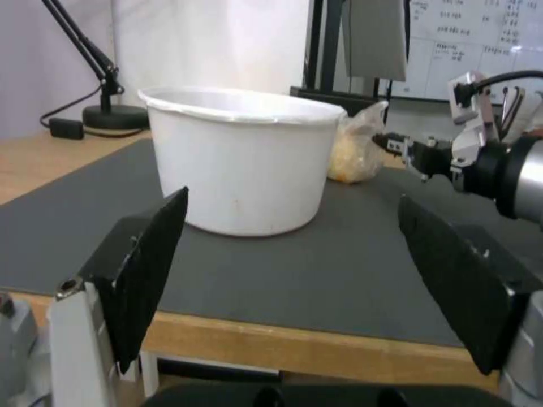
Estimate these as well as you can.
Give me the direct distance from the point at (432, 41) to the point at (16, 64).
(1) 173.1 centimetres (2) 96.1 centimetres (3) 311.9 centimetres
(3)
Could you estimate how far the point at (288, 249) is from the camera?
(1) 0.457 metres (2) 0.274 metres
(2)
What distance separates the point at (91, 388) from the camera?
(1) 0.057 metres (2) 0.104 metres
(1)
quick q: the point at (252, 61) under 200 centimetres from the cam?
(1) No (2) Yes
(2)
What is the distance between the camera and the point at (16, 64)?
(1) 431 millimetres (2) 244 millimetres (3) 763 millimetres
(3)
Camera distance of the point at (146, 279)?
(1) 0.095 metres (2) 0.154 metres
(1)
